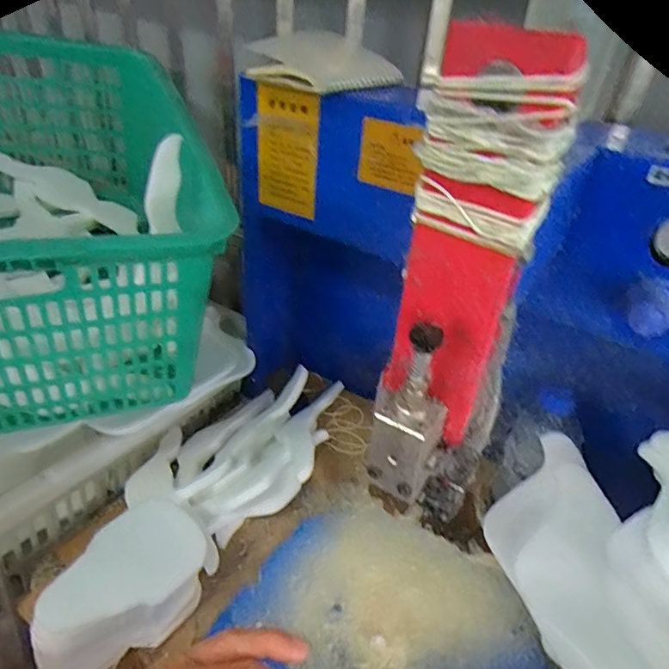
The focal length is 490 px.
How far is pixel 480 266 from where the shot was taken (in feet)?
0.855

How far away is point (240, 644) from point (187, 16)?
2.643 feet

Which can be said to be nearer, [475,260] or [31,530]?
[475,260]

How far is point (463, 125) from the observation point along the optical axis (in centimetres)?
22.9

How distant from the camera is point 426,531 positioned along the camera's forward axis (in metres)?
0.584

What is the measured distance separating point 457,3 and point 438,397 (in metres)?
0.426

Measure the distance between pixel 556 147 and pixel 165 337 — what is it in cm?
38.0

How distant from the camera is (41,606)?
0.411m

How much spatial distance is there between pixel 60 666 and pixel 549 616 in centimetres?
44.1

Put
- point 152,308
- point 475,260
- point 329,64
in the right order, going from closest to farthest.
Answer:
point 475,260 < point 152,308 < point 329,64

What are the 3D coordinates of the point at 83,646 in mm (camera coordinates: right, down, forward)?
(-215, 268, 421)

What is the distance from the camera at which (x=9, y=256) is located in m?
0.327

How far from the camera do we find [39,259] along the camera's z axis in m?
0.339

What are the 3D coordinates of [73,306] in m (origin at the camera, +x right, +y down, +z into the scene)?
(-0.214, -0.023, 0.401)

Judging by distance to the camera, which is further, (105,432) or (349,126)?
(105,432)

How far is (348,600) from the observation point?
510 mm

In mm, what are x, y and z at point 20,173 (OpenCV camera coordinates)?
(-473, -243, 736)

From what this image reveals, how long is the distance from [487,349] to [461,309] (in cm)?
2.9

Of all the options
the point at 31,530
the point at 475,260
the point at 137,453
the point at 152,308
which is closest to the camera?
the point at 475,260

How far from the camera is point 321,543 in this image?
0.562 m

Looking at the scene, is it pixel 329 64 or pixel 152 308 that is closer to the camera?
pixel 152 308

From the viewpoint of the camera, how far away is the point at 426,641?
19.06 inches

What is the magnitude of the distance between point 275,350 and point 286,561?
0.989 ft
